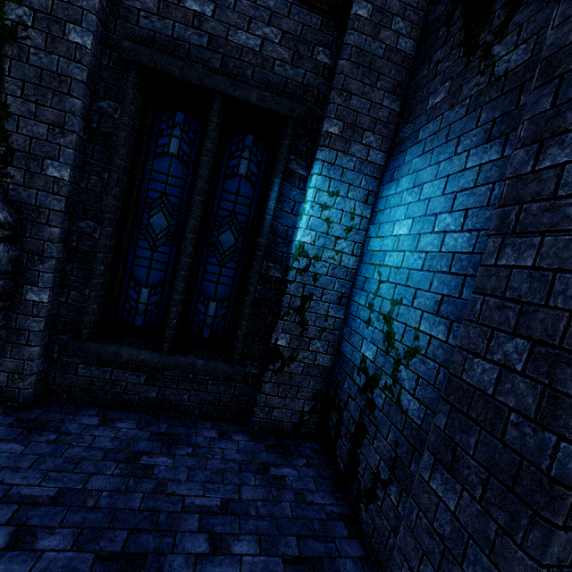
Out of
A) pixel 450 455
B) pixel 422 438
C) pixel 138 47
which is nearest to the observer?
pixel 450 455

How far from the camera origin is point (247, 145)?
4250 mm

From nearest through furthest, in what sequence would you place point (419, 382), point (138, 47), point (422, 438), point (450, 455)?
point (450, 455) → point (422, 438) → point (419, 382) → point (138, 47)

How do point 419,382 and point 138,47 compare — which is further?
point 138,47

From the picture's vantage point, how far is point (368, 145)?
3.93m

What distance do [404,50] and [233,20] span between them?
229cm

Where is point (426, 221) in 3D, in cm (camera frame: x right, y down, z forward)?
(148, -68, 302)

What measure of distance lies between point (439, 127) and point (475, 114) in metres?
0.53

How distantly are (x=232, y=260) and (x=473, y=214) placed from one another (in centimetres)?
314

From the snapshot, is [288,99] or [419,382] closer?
[419,382]

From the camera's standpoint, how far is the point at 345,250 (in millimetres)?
4062

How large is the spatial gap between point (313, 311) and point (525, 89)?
3.04 metres

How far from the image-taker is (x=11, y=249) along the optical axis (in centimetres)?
324

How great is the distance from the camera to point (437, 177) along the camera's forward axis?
300 cm

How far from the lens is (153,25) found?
3.54m

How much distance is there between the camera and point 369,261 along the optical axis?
4.05 m

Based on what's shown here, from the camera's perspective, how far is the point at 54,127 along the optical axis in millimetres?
3250

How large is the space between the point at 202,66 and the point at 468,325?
4251 millimetres

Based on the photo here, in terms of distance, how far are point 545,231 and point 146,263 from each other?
4370 millimetres

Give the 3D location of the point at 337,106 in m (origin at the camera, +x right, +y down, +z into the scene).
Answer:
(0.68, -2.37, 3.78)

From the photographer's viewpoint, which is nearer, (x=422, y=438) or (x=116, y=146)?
(x=422, y=438)

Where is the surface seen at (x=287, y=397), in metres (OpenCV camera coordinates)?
(0.02, 1.63, 4.20)

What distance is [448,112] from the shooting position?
3.07m
